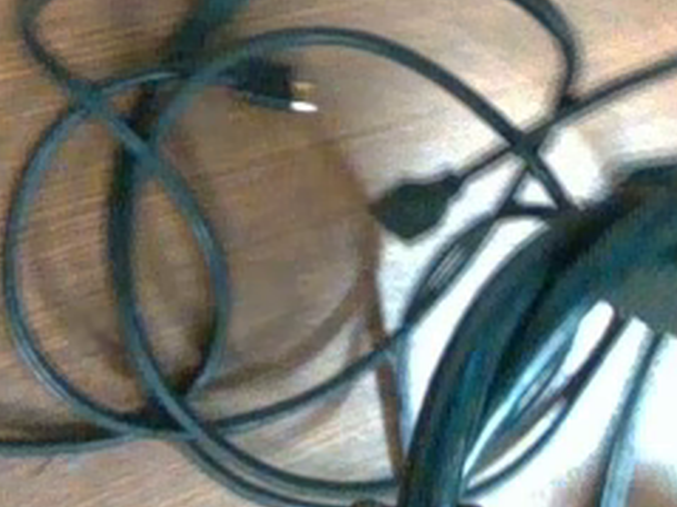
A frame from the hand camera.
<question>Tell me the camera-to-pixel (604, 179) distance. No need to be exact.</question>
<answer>Roughly 0.37 meters.</answer>
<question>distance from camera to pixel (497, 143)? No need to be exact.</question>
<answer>Maybe 0.35 meters.</answer>
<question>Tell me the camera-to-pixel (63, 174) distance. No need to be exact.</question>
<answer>The depth is 0.29 meters.</answer>
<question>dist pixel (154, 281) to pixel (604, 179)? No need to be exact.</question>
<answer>Close to 0.18 meters.</answer>
